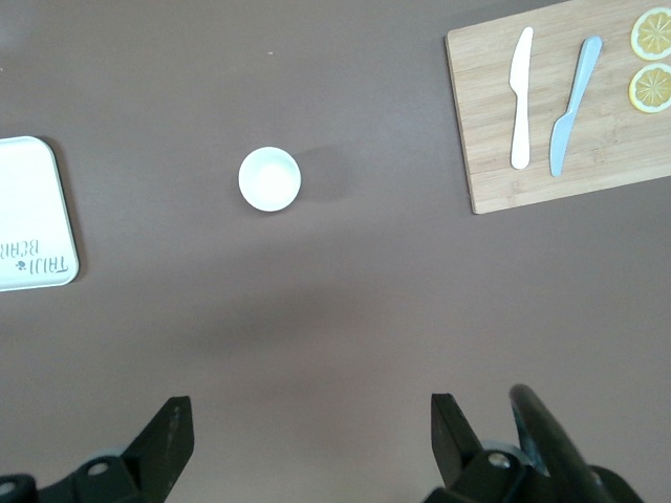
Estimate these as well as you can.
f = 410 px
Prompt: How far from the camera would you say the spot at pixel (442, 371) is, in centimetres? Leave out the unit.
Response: 60.4

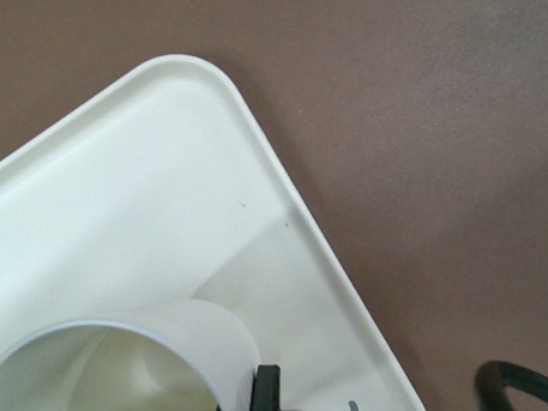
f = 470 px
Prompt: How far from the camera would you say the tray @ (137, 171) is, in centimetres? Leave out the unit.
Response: 22.0

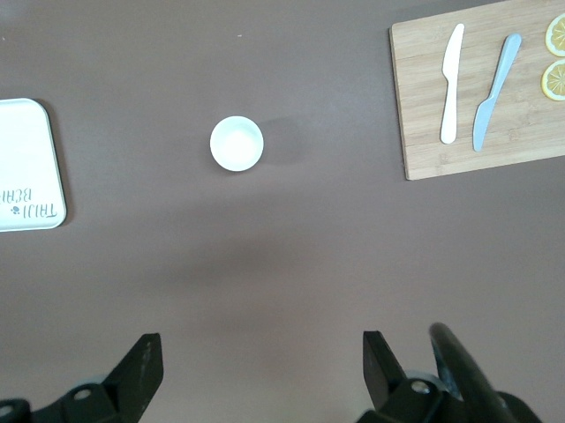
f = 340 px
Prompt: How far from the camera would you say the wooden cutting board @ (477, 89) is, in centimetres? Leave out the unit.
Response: 51.6

